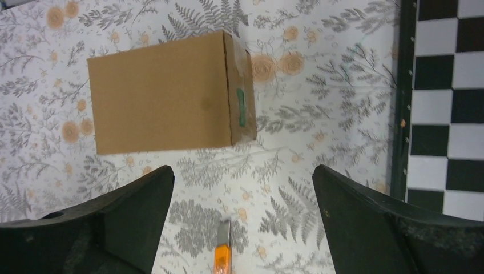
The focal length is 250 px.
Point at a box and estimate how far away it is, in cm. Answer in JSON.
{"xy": [172, 88], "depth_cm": 26.2}
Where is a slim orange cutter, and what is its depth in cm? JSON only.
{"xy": [226, 251], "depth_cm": 34.8}
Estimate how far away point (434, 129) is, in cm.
26.2
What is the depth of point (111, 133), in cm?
29.0
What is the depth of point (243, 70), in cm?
29.6
